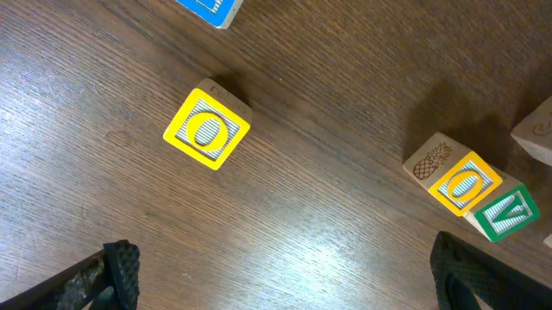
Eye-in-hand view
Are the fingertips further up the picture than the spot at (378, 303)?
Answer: Yes.
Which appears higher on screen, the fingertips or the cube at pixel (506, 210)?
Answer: In the camera image, the cube at pixel (506, 210) appears higher than the fingertips.
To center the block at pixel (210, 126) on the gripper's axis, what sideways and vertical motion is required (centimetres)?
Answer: Move 3.0 cm left and 2.8 cm up.
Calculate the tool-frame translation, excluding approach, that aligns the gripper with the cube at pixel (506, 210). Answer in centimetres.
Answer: It's 13.1 cm right and 2.5 cm down.
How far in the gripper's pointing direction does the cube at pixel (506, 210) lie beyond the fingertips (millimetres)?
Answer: Estimated 57 mm.
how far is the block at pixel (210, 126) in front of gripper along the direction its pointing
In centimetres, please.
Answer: Looks like 5.1 cm.
